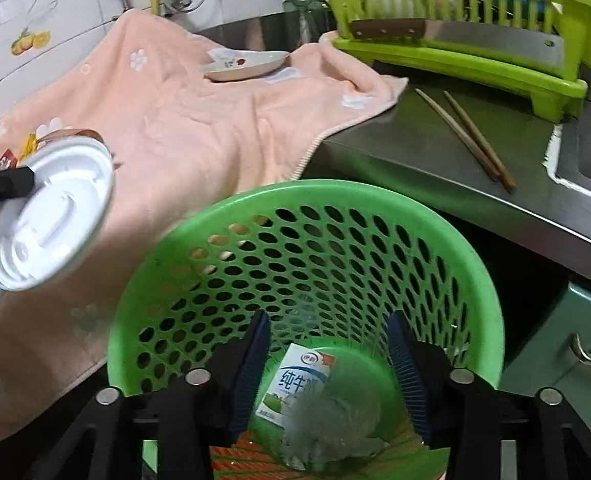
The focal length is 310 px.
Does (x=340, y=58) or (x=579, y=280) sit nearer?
(x=579, y=280)

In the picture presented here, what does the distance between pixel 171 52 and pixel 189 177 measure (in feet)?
1.52

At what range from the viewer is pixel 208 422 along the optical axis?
0.214ft

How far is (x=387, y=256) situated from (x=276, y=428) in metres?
0.24

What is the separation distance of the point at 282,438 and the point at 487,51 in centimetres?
52.8

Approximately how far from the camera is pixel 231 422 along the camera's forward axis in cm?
6.8

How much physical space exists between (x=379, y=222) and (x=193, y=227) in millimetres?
167

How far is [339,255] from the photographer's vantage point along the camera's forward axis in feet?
1.06

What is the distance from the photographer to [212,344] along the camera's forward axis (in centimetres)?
31.5

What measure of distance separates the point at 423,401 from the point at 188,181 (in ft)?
0.89

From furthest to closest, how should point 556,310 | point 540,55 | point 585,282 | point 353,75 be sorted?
1. point 353,75
2. point 540,55
3. point 556,310
4. point 585,282

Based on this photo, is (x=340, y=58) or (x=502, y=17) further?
(x=340, y=58)

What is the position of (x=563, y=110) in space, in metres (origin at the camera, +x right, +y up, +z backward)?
(0.349, 0.174, -0.274)

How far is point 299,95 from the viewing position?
382mm

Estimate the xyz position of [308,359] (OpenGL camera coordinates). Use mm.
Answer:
(14, -155, -385)

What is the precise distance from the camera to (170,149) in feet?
1.06

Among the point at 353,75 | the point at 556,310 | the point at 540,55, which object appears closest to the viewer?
the point at 556,310

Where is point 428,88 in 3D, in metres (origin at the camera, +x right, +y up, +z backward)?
(0.184, 0.216, -0.378)

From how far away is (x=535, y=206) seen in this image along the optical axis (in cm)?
17.9

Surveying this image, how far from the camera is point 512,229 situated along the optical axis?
0.19 metres

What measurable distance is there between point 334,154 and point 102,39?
2.182 ft

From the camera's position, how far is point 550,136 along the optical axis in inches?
9.84

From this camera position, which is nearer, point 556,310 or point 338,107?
point 556,310
